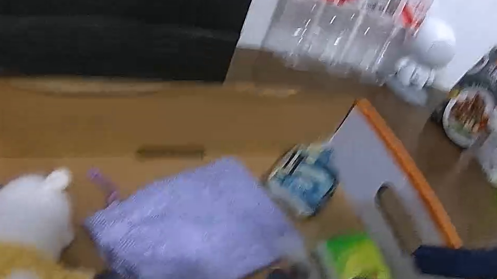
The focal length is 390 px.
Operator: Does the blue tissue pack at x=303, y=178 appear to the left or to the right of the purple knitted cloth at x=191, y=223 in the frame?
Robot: right
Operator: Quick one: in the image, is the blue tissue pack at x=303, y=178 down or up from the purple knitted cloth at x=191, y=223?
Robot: up
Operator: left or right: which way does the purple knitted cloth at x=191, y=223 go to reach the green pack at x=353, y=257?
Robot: right
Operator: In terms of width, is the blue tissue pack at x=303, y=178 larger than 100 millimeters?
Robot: no
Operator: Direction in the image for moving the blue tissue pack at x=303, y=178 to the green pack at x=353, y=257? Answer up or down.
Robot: down
